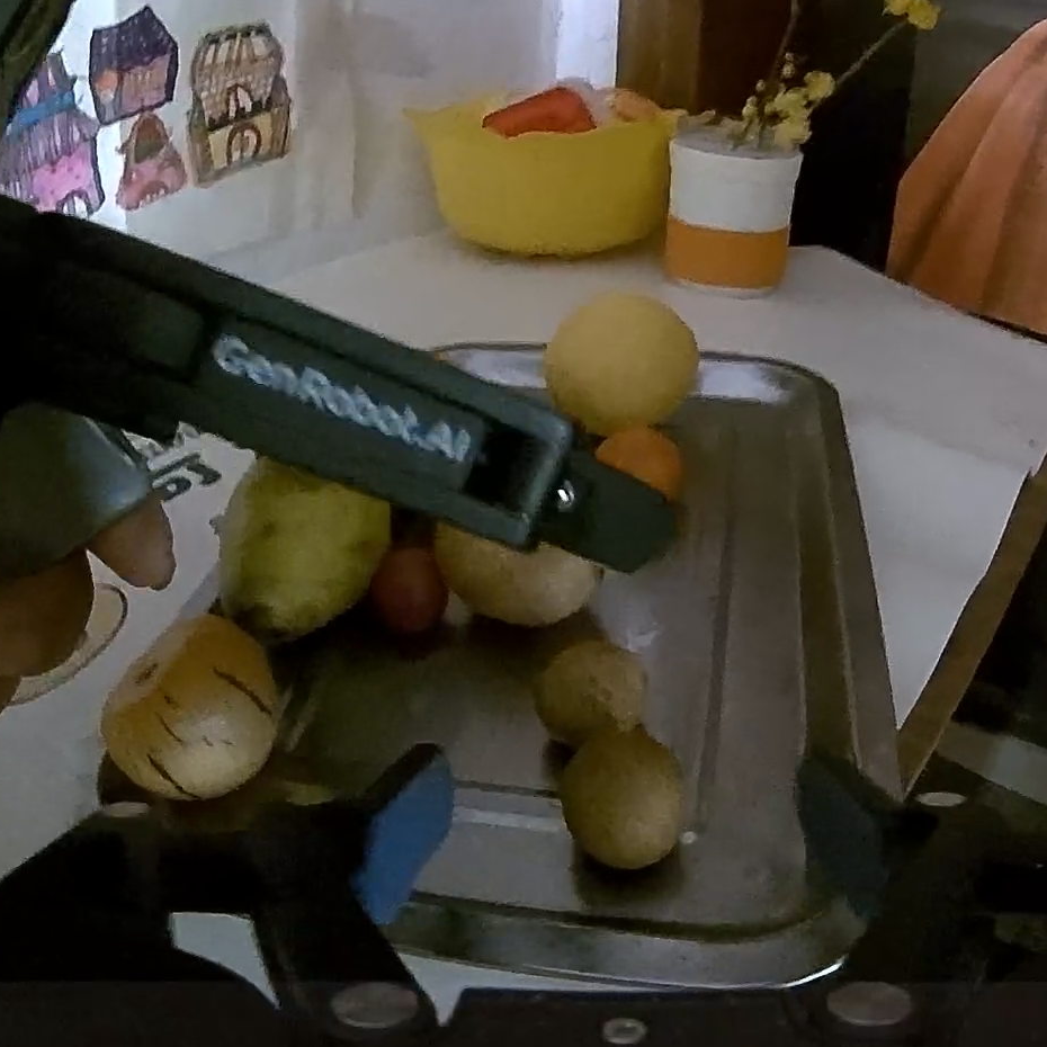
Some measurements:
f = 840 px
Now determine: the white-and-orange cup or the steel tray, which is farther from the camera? the white-and-orange cup
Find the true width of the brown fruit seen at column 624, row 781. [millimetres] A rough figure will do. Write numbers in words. twenty-six millimetres
